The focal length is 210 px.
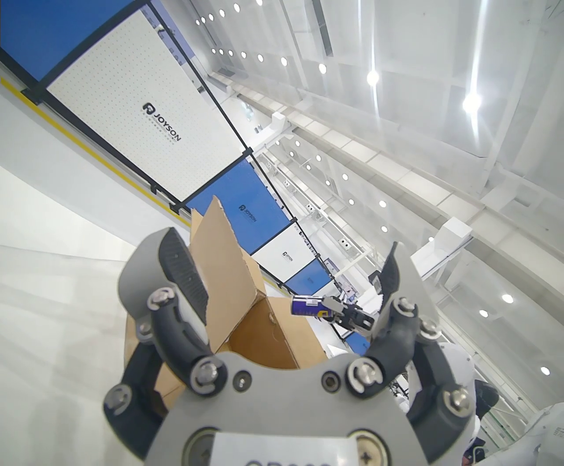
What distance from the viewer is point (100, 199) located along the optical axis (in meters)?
1.47

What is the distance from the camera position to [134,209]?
1.77m

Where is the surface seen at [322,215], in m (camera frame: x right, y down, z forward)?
(1.378, -0.700, 8.070)

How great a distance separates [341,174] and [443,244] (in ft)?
13.54

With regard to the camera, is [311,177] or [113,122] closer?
[113,122]

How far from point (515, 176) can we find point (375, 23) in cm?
461.8

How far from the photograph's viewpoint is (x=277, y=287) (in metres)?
4.59

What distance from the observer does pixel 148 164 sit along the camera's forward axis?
6.801 feet

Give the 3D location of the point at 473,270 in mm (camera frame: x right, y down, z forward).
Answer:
(5190, 1044, 5632)

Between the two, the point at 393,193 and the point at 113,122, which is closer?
the point at 113,122

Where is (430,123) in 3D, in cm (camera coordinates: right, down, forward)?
(356.0, -272.0, 503.7)

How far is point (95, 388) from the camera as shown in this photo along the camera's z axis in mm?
261

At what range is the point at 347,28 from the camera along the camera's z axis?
4.82m

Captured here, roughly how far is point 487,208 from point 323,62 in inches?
233.86

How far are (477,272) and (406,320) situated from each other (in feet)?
24.93

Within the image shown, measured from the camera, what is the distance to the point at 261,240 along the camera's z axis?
358.0cm

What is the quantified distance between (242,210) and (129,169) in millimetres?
1381

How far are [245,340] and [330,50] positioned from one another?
7533 mm

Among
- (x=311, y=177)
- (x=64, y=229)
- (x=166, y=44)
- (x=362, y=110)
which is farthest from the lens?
(x=311, y=177)

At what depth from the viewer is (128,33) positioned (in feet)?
4.75

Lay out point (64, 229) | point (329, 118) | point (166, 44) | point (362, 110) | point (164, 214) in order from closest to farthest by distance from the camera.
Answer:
point (64, 229) < point (166, 44) < point (164, 214) < point (362, 110) < point (329, 118)

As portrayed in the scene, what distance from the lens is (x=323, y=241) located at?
7872 mm
